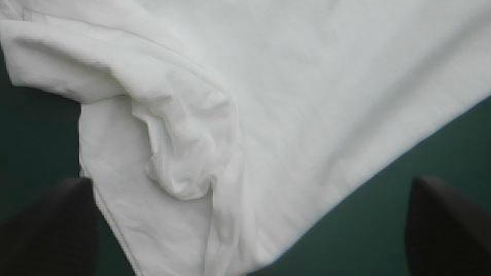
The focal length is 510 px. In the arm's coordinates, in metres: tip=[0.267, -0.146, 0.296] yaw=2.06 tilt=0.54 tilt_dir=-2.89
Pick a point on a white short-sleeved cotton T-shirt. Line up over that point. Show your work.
White short-sleeved cotton T-shirt: at (266, 12)
Where the gripper would land: (208, 180)
Error right in the image ≈ 0.041 m
Error up in the image ≈ 0.113 m
Image right, in the arm's axes = (cos(yaw), sin(yaw)) = (cos(2.06), sin(2.06)) = (-0.470, 0.883)
Image up, in the arm's axes = (-sin(yaw), cos(yaw)) = (-0.883, -0.470)
Move = error right × image right + error up × image up = 0.041 × (-0.470, 0.883) + 0.113 × (-0.883, -0.470) = (-0.119, -0.017) m
Target = tip + move = (0.267, -0.146) + (-0.119, -0.017) = (0.148, -0.163) m
Distance to move = √((-0.119)² + (-0.017)²) = 0.120 m
Already lined up (within 0.02 m)? 0.120 ≥ 0.02, so no
